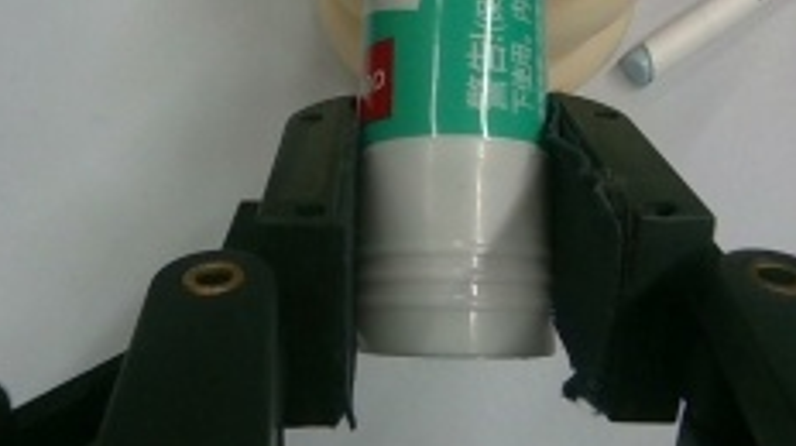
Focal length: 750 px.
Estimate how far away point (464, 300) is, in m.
0.088
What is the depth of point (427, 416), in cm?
19.9
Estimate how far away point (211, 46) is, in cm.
25.0
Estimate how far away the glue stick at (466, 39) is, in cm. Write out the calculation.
True size ~ 2.4 cm
Edges: (365, 39), (543, 39)
Size in the image = 543 - 365 = 178 px
Depth = focal length * true size / size in the image = 750 * 2.4 / 178 = 10.1 cm
